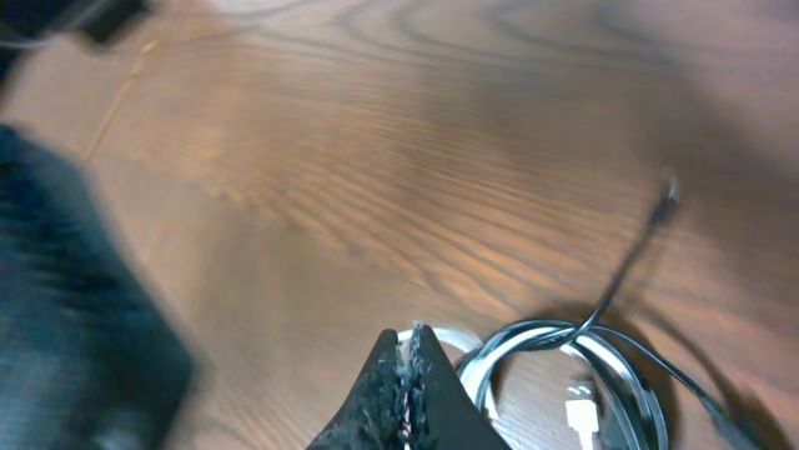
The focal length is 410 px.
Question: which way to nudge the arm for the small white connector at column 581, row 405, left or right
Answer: right

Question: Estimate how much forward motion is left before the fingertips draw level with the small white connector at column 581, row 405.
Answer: ~9.5 centimetres

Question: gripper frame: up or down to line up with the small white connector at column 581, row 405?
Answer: down

